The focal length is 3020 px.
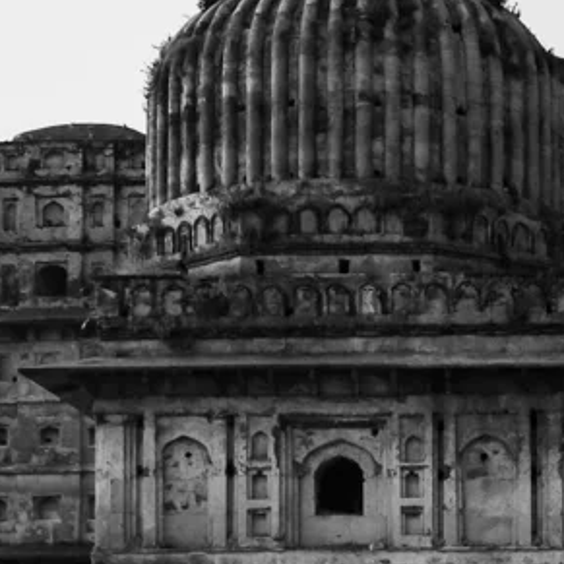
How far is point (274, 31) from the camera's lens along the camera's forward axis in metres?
49.3

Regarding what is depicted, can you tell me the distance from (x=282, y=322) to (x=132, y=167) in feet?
75.9

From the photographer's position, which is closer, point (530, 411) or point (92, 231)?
point (530, 411)

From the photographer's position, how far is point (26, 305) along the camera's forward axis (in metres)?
67.7

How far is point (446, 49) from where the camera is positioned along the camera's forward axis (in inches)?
1929

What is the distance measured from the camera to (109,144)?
6856cm

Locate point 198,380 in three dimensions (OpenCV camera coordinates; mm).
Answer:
(-1255, 1489, 45550)

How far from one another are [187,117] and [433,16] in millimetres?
4363

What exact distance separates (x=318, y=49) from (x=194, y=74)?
230cm

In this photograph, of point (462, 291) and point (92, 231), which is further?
point (92, 231)

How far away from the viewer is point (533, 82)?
5024cm

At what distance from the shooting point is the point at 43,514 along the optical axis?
67.0 m

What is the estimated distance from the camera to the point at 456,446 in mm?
45195

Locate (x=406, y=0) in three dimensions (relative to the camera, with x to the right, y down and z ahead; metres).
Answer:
(2.03, -4.60, 49.46)

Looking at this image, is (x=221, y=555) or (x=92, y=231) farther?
(x=92, y=231)

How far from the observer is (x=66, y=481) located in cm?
6706

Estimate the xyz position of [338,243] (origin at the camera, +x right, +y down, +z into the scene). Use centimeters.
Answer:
(88, -61, 4743)

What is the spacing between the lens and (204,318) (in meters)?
46.0

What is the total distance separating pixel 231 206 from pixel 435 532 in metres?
6.67

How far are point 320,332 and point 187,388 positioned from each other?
2191 millimetres

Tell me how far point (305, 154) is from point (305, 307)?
343 cm
